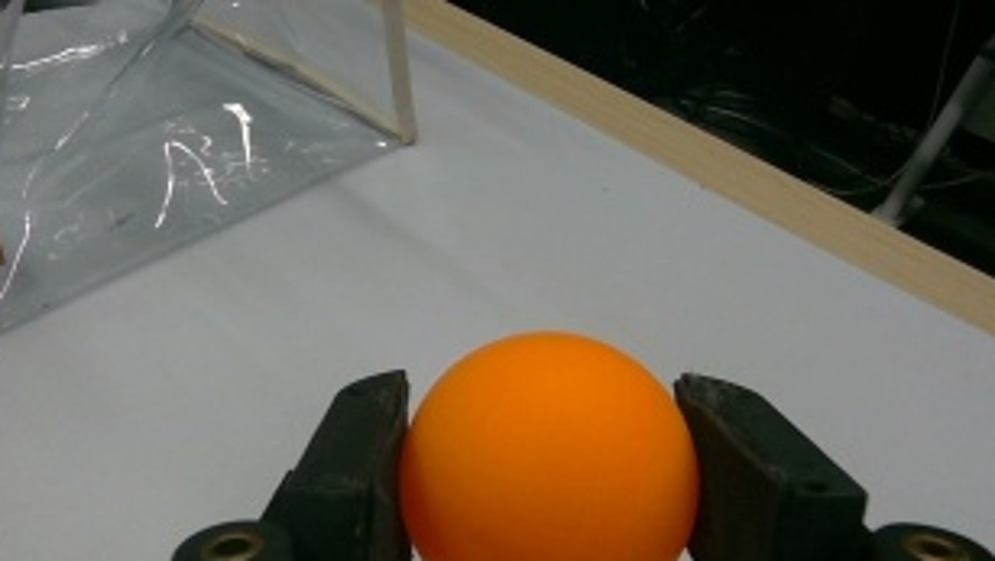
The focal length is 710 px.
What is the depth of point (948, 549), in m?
0.066
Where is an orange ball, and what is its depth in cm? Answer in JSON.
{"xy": [549, 481], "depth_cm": 7.6}
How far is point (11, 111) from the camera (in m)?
0.384
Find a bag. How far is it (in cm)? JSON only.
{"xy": [40, 137], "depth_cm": 37.3}
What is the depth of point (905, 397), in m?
0.309
